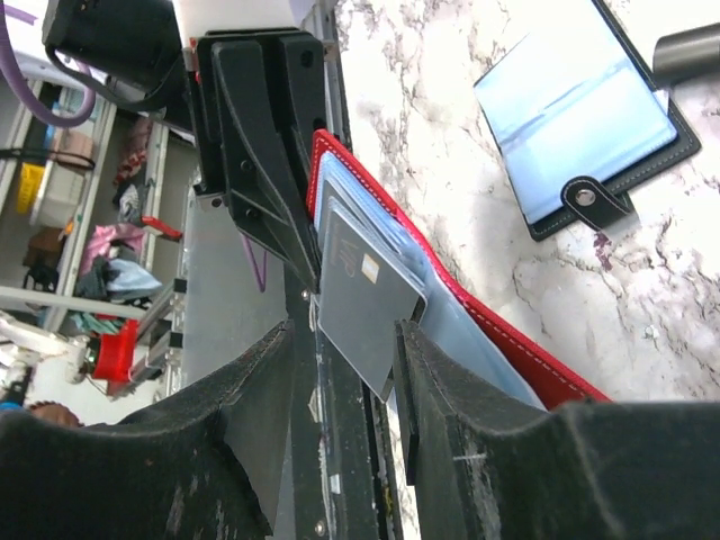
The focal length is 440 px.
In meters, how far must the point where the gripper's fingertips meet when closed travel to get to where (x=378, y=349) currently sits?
0.049

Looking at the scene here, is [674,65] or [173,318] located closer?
[674,65]

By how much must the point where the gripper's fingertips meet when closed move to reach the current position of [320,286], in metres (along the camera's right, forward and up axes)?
(-0.016, 0.069, 0.013)

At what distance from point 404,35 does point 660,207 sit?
1.140 ft

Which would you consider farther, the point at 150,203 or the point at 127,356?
the point at 150,203

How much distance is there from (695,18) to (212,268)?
73.7 cm

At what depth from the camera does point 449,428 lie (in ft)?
0.210

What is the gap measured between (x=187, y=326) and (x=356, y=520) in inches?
22.92

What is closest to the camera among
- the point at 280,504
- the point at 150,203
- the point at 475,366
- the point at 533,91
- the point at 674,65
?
the point at 475,366

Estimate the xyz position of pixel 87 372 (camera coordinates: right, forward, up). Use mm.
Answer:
(-641, 1012, -231)

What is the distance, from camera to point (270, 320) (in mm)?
577

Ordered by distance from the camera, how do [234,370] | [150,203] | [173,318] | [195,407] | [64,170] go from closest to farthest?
[195,407]
[234,370]
[173,318]
[64,170]
[150,203]

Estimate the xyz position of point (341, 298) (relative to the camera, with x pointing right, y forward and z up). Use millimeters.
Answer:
(-10, 203, -12)

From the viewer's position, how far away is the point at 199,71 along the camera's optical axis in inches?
8.08

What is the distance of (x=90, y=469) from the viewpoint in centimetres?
4.5

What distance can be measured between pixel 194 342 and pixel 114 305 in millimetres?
1389

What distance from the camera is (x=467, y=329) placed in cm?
14.7

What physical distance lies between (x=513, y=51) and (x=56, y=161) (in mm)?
2365

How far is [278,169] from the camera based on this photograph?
0.216 meters

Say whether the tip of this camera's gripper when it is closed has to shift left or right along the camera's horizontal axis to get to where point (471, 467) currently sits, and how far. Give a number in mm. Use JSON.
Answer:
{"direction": "right", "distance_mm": 18}

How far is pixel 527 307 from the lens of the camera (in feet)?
0.966

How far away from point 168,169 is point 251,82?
2.629m

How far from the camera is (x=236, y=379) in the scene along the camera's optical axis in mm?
94

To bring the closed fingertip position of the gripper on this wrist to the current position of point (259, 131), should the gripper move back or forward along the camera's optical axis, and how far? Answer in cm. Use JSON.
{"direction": "forward", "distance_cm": 6.3}

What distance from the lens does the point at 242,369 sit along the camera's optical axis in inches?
3.96

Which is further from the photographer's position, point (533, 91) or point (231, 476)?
point (533, 91)

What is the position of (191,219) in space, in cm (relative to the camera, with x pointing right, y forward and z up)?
(-38.3, 98.0, 11.9)
